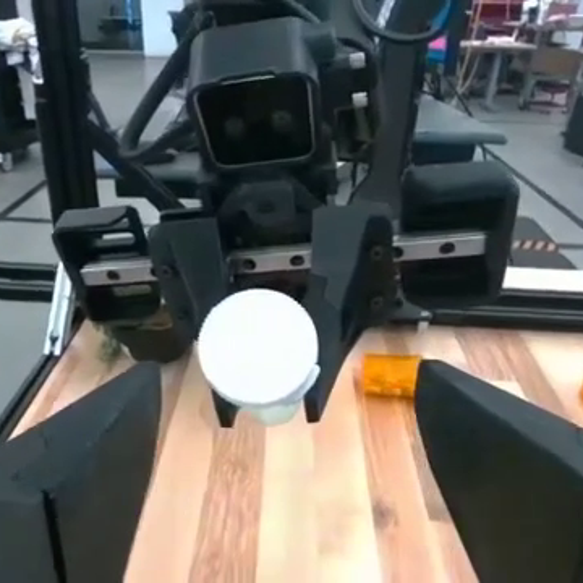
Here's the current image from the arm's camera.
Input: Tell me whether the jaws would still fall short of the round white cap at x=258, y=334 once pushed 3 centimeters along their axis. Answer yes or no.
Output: no
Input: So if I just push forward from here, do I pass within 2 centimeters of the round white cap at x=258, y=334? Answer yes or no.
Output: yes
